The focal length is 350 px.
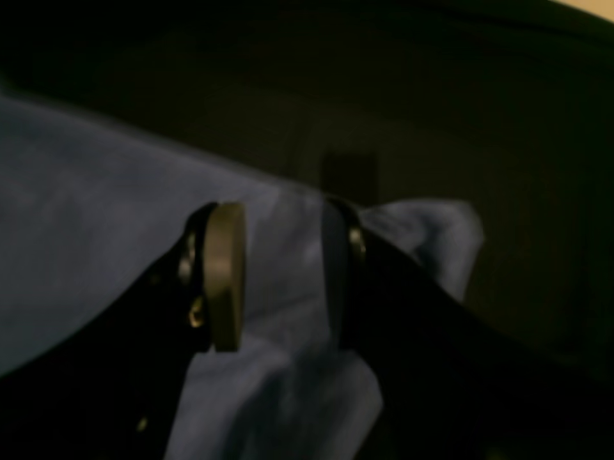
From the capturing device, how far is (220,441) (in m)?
0.220

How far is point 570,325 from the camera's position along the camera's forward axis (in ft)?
0.886

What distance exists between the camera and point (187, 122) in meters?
0.280

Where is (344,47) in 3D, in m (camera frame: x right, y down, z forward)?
(0.032, -0.161, 0.312)

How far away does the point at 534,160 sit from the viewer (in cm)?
29.8

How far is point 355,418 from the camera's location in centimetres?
23.0

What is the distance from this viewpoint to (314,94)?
0.297 meters

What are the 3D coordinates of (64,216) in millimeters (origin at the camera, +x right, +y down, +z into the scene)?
(-179, -10, 245)

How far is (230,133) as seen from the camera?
28.0cm

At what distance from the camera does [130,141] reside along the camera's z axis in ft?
0.878

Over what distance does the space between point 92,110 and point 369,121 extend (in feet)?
0.751

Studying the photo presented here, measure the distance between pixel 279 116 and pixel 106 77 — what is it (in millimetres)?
152

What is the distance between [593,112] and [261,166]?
287mm

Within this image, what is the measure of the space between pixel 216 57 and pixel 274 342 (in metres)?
0.243

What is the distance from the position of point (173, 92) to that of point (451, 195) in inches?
9.48

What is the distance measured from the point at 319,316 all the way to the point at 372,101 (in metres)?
0.182

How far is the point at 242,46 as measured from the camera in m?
0.305

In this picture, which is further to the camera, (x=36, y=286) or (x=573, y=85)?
(x=573, y=85)

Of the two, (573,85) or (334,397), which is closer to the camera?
(334,397)

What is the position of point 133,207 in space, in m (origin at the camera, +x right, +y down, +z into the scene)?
(-0.130, -0.017, 0.253)
